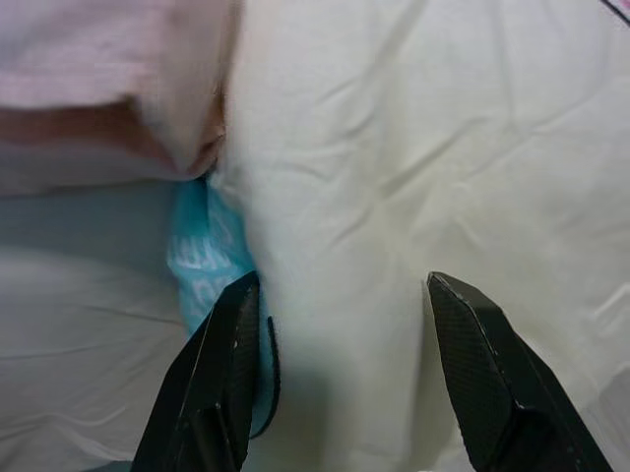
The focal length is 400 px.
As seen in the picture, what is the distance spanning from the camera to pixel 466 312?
0.289ft

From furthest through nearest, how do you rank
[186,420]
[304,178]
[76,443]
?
1. [76,443]
2. [304,178]
3. [186,420]

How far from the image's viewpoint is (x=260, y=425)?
0.10 m

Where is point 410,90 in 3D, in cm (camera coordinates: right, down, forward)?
(2.8, -4.1, 11.8)

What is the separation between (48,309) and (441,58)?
17.2cm

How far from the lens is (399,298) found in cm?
10.7

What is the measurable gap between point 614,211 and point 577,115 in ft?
0.12

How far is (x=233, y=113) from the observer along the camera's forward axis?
98mm

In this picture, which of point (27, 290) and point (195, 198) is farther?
point (27, 290)

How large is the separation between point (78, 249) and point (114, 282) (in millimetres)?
20

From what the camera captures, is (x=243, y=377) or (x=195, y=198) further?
(x=195, y=198)

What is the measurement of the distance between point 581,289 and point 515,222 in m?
0.04

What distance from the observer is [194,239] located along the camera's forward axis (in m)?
0.11

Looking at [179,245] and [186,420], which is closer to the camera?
[186,420]

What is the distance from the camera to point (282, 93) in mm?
101

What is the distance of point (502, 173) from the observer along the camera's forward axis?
0.398ft

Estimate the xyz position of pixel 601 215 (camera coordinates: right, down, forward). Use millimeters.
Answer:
(94, -4, 130)

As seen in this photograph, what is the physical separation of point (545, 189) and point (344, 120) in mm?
71

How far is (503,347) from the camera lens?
0.08 meters

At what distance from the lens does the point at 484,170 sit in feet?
0.39

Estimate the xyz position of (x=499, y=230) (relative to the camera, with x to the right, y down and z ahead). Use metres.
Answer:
(0.055, 0.001, 0.120)

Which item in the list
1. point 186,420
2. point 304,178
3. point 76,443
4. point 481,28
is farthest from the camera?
point 76,443
